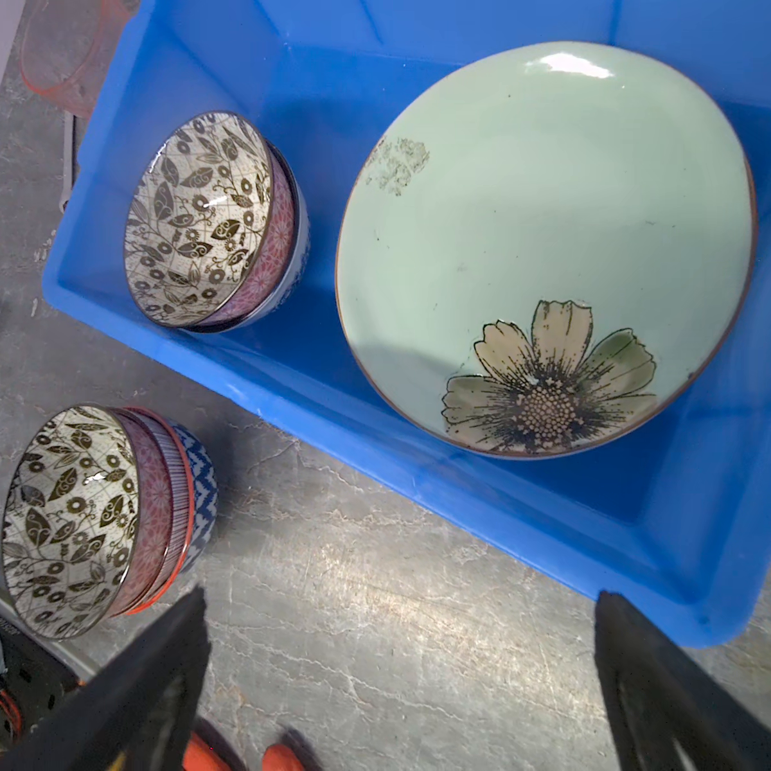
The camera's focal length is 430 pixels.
Operator: The leaf-print bowl at (215, 218), relative to the gripper: left side or right side?
Options: left | right
Robot: left
Operator: Tell me whether the jaws would still fall short of the leaf-print bowl at (215, 218) once pushed 50 cm along their axis.
Options: No | Yes
Robot: No
Operator: Using the camera on my hand, how far up or down is the leaf-print bowl at (215, 218) from where I point?
Options: 4.3 cm up | 4.3 cm down
Robot: 4.3 cm up
